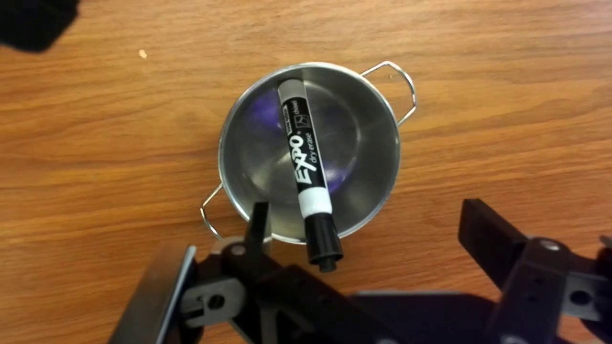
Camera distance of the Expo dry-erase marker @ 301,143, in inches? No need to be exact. 8 inches
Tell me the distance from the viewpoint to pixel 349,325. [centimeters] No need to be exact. 8 centimeters
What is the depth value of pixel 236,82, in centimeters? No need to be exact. 23 centimeters
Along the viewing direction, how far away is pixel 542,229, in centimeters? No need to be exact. 28 centimeters
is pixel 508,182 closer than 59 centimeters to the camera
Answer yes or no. yes
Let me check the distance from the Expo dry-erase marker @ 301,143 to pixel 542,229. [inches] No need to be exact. 9 inches
